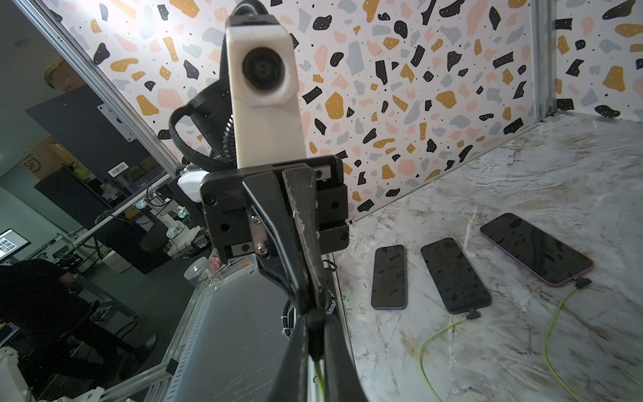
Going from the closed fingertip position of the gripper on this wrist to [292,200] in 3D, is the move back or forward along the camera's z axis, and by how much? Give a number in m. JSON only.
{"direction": "forward", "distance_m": 0.028}

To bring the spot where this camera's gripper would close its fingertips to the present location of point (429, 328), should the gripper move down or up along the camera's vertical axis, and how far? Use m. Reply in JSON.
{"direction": "down", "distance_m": 0.155}

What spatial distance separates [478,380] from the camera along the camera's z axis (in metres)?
0.310

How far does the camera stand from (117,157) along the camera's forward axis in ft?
2.335

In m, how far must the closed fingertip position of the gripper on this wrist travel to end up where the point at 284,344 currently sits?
0.485

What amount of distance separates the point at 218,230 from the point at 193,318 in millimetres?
773

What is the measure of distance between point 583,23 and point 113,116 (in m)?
1.236

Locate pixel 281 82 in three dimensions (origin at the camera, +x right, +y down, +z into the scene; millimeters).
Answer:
(-19, -59, 122)

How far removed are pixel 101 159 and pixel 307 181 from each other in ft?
2.837

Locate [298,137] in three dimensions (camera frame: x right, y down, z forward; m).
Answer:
(-0.012, -0.038, 0.147)

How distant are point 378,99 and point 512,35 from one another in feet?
1.195

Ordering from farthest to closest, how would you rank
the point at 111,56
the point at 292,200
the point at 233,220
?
the point at 111,56 > the point at 233,220 > the point at 292,200

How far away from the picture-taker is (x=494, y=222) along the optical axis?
45.8 cm

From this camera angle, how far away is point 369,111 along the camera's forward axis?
650 mm

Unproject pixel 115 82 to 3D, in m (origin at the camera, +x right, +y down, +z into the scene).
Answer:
(-0.504, -0.273, 0.565)

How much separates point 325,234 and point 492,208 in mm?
504

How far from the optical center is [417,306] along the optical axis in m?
0.424

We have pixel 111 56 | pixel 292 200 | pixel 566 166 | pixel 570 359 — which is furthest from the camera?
pixel 111 56

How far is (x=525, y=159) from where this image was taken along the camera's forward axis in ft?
1.795

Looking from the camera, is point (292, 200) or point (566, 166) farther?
point (566, 166)

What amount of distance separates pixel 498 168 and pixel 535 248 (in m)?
0.252

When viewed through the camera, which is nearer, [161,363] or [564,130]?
[564,130]

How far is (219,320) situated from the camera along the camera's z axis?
0.678 m

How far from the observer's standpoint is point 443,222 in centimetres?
53.3

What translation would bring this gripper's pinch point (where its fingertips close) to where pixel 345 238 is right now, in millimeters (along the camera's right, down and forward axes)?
(22, -23, 82)

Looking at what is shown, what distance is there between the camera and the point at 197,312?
2.519ft

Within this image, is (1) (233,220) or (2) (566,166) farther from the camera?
(2) (566,166)
